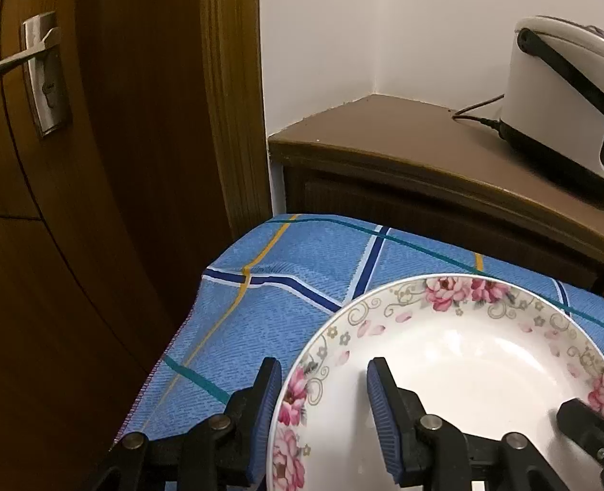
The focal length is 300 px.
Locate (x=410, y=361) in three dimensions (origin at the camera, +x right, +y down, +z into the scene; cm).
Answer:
(5.3, 5.5, 12.8)

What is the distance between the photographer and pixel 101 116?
10.20 inches

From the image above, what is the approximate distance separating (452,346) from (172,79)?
0.267 meters

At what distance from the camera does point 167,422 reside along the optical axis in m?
0.114

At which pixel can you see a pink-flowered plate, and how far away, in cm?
(463, 391), 11.4 cm

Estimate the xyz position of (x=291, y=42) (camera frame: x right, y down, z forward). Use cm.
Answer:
(-1.5, -21.3, 25.3)

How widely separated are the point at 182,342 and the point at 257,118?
193 mm

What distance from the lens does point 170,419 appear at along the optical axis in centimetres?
11.6

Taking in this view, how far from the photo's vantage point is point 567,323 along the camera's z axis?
0.109 m

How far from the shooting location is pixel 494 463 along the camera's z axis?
50mm

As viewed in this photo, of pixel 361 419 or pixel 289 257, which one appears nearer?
pixel 361 419

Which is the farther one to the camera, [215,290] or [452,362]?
[215,290]

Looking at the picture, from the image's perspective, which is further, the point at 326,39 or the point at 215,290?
the point at 326,39

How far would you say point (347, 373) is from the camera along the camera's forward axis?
119 mm

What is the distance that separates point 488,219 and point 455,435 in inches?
8.72

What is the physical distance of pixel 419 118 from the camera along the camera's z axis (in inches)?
15.05

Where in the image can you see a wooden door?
(56, 199)

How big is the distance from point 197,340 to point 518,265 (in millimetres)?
280

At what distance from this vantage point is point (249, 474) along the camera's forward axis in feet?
0.189

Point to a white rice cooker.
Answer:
(573, 99)
